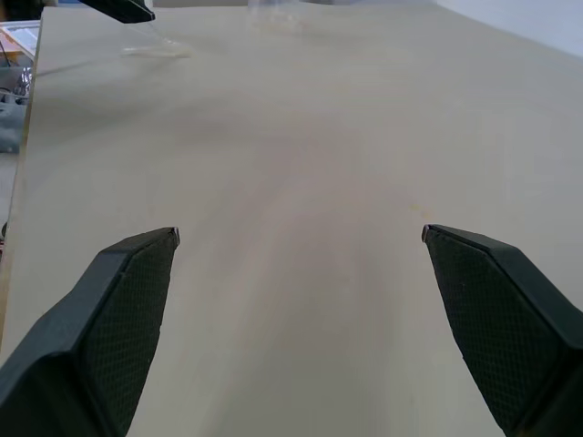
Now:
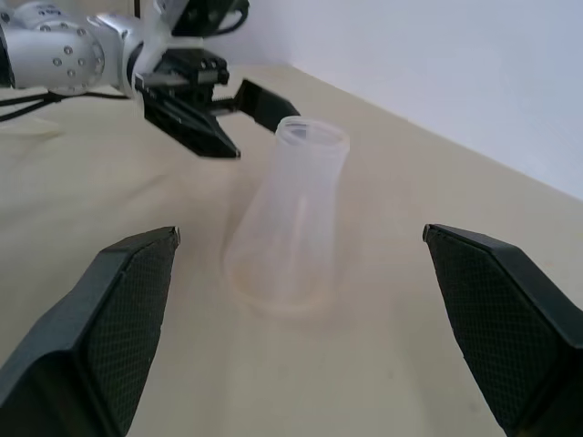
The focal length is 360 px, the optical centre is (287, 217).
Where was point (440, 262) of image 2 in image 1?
on the gripper
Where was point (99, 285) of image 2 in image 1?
on the gripper
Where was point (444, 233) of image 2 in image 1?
on the gripper
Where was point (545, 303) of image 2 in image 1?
on the gripper
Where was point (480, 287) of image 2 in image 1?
on the gripper
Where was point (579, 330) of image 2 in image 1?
on the gripper
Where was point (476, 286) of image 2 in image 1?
on the gripper
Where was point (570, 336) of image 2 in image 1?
on the gripper
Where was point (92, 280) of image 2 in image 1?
on the gripper
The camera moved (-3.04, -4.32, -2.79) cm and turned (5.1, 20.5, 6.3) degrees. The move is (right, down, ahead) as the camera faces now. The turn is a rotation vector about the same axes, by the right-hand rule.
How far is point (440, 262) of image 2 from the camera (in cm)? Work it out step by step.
Match in image 1: it moves with the camera, so can't triangulate
Estimated depth: about 9.3 cm
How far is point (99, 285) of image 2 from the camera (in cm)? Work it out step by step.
Match in image 1: it moves with the camera, so can't triangulate
Estimated depth: about 6.4 cm
